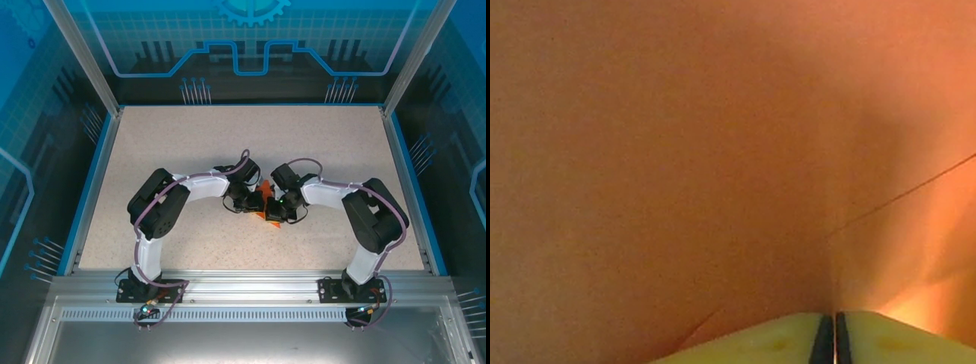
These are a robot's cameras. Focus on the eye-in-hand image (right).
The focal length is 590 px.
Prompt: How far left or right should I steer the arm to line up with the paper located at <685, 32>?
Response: Left: 0.6 in

